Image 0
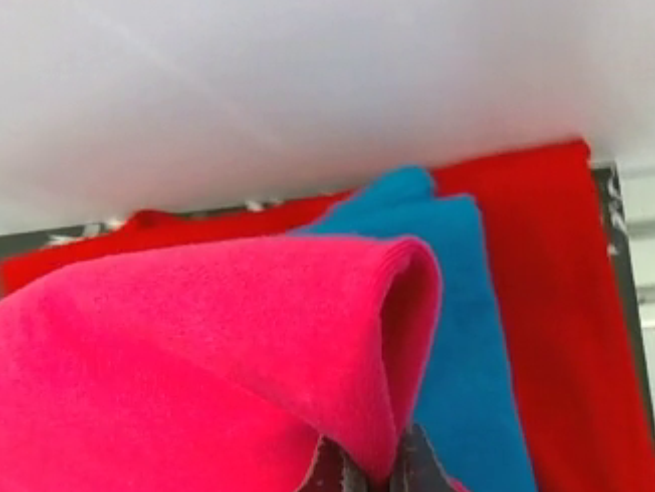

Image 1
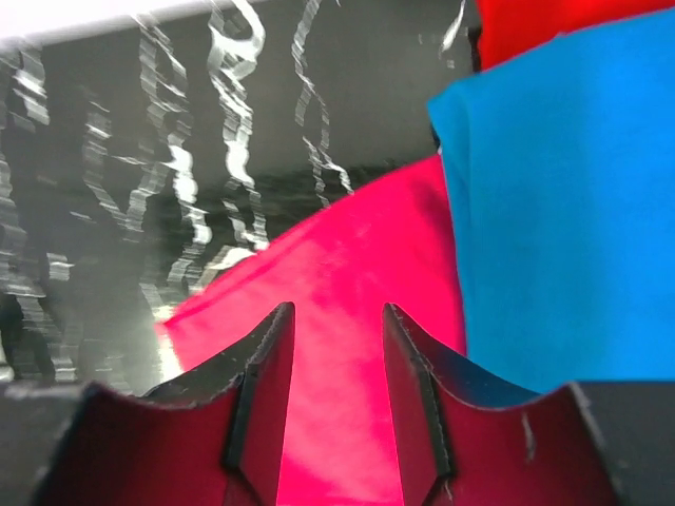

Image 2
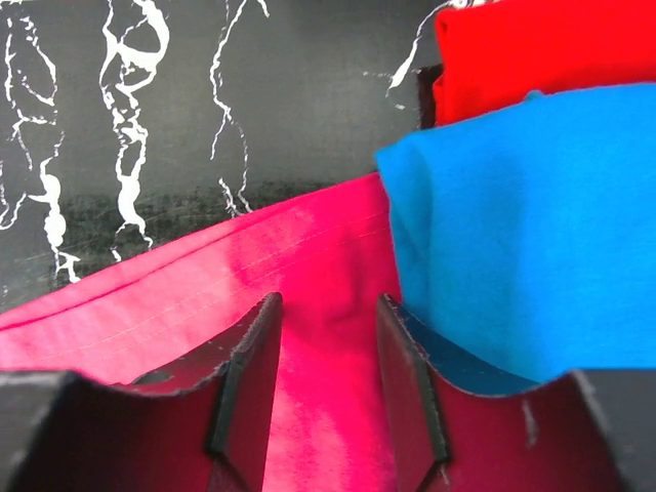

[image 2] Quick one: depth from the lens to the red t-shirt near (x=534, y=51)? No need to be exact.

12 cm

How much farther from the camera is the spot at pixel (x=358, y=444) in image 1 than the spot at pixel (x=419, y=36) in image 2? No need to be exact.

6 cm

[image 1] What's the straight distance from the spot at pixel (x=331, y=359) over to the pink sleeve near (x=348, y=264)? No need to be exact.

5 cm

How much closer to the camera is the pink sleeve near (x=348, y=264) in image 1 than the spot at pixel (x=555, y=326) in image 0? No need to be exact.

9 cm

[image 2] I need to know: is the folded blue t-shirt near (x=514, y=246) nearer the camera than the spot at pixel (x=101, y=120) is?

Yes

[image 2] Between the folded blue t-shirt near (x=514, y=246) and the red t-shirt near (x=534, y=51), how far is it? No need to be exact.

7 cm

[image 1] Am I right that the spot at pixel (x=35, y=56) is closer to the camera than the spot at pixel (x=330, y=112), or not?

No

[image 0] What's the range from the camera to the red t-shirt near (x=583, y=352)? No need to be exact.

28 cm

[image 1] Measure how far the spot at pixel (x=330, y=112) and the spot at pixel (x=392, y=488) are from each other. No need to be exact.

19 cm

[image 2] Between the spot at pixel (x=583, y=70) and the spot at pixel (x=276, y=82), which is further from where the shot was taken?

The spot at pixel (x=276, y=82)

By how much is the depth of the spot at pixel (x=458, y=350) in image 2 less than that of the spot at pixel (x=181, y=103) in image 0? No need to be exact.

18 cm

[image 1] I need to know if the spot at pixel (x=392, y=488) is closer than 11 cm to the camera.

No

